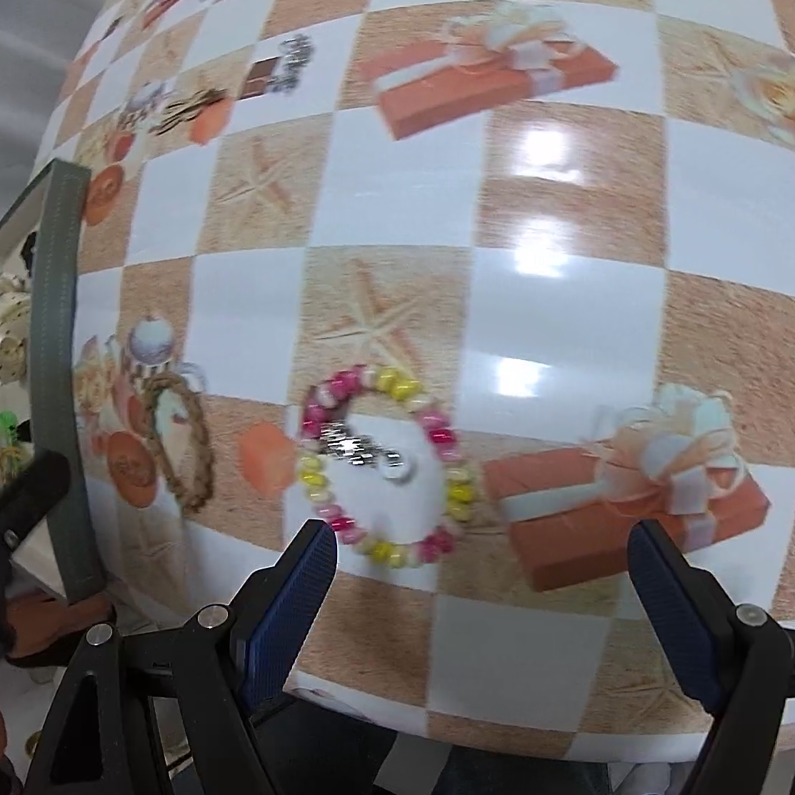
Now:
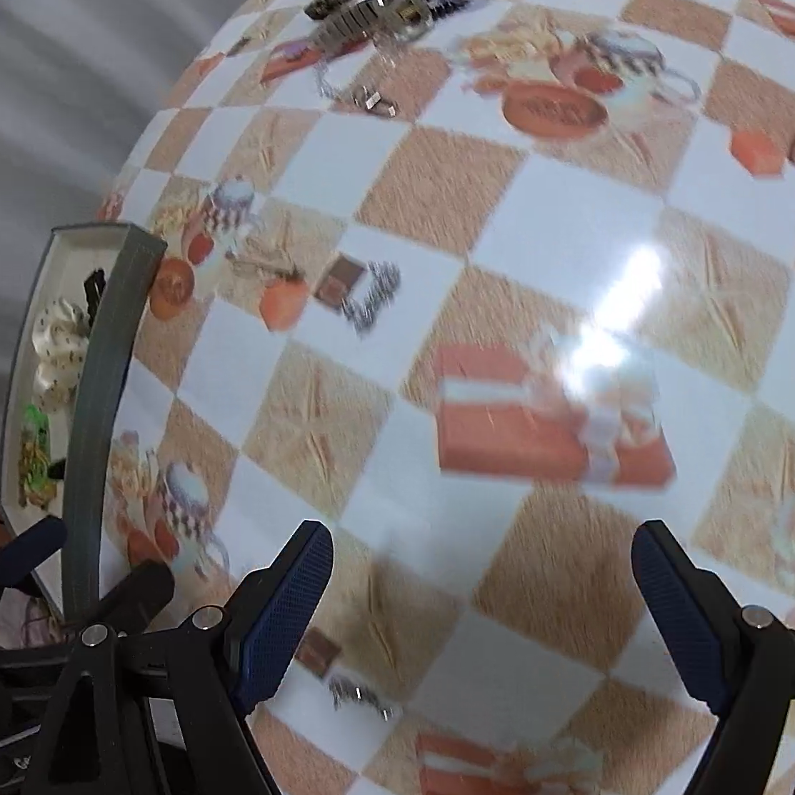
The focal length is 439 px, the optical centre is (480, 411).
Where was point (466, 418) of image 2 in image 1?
[405, 94]
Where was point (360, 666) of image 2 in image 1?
[380, 404]
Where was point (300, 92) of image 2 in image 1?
[183, 10]
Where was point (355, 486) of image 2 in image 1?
[316, 201]
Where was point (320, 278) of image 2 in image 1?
[240, 86]
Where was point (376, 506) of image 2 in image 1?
[342, 204]
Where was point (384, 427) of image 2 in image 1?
[331, 139]
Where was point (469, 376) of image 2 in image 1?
[397, 68]
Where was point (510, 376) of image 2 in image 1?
[434, 53]
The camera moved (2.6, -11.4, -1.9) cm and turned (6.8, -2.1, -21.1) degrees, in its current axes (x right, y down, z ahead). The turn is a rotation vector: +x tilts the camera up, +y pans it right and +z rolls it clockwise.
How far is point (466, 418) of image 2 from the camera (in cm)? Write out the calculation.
In image 1: (405, 94)
Lens distortion: too large to triangulate
Estimated depth ≈ 17.6 cm
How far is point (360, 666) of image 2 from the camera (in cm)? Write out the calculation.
In image 1: (380, 404)
Lens distortion: too large to triangulate
Estimated depth ≈ 17.4 cm
